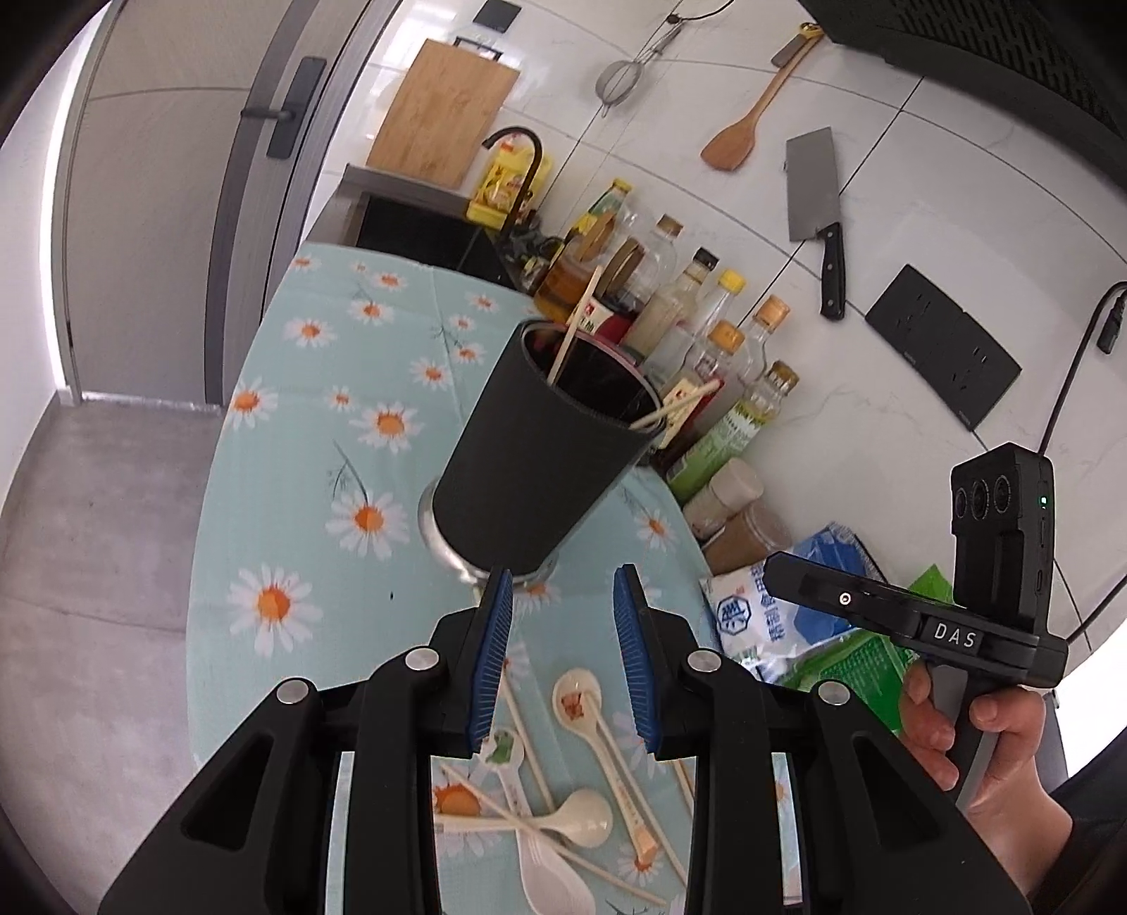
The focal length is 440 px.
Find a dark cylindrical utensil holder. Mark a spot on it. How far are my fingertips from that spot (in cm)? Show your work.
Where the fingertips would meet: pixel (565, 584), depth ~ 13.1 cm
Dark cylindrical utensil holder: pixel (537, 455), depth ~ 23.7 cm
Ahead = object depth - fingertip depth = 23.7 - 13.1 = 10.6 cm
Right of the fingertips ~ -1.5 cm
Down from the fingertips ~ -4.3 cm
Total distance = sqrt(ahead**2 + right**2 + down**2) = sqrt(10.6**2 + (-1.5)**2 + (-4.3)**2) = 11.5 cm
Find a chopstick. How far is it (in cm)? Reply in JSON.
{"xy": [542, 837], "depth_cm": 18.5}
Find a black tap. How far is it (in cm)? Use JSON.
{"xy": [537, 147], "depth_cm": 78.0}
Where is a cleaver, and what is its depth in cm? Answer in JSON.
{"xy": [811, 163], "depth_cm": 40.0}
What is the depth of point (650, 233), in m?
0.561
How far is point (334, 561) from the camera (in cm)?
25.8
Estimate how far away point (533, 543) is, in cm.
28.8
